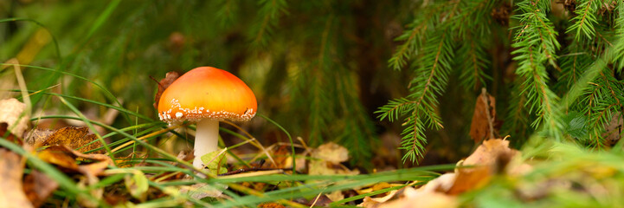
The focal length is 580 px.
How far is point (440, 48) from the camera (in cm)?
51.2
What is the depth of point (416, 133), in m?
0.470
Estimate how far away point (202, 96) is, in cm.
45.3
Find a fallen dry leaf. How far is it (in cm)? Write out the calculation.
Pixel: (65, 139)
Edge pixels: (27, 135), (100, 143)
Size in the image = √((100 - 27)² + (143 - 135)²) = 73 px
True size ≈ 6.0 cm
Distance = focal length × true size / size in the image = 580 × 6.0 / 73 = 47.7 cm
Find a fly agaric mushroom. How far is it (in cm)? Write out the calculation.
Pixel: (207, 105)
Edge pixels: (158, 116), (253, 94)
Size in the image = √((253 - 158)² + (116 - 94)²) = 98 px
True size ≈ 7.7 cm
Distance = focal length × true size / size in the image = 580 × 7.7 / 98 = 45.6 cm
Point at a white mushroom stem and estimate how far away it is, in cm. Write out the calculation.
Pixel: (205, 139)
Edge pixels: (196, 166), (212, 119)
Size in the image = √((212 - 196)² + (166 - 119)²) = 50 px
True size ≈ 4.3 cm
Distance = focal length × true size / size in the image = 580 × 4.3 / 50 = 49.9 cm
